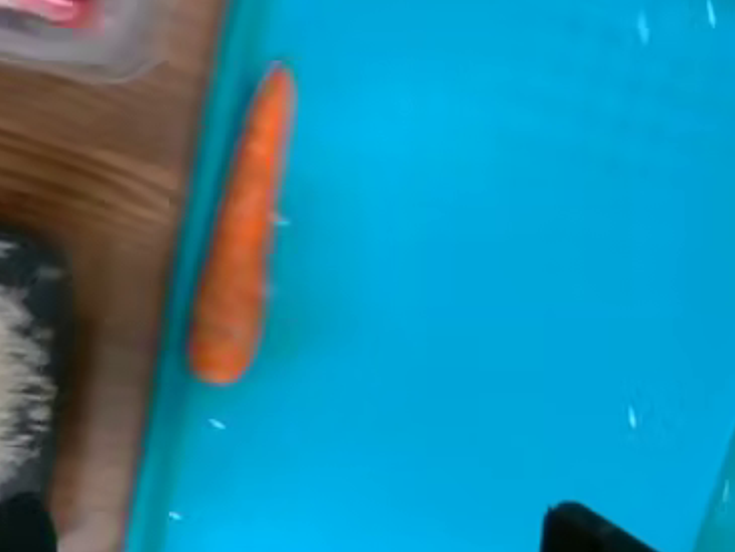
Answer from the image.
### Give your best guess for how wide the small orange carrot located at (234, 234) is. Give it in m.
0.022 meters

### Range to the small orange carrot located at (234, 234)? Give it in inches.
10.3 inches

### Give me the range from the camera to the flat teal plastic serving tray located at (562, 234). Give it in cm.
29.6 centimeters

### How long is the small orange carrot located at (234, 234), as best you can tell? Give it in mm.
131 millimeters

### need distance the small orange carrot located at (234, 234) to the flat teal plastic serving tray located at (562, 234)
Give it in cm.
14.9 centimeters

